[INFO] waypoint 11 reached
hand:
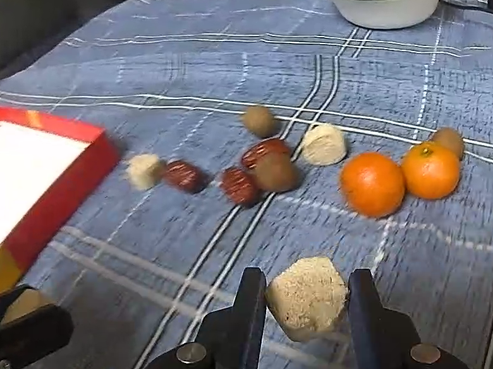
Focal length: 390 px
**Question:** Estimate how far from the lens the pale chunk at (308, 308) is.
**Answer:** 11.1cm

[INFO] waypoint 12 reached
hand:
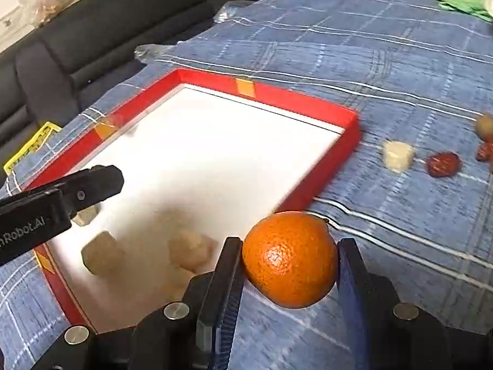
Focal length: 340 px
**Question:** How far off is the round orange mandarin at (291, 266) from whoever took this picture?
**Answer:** 9.8cm

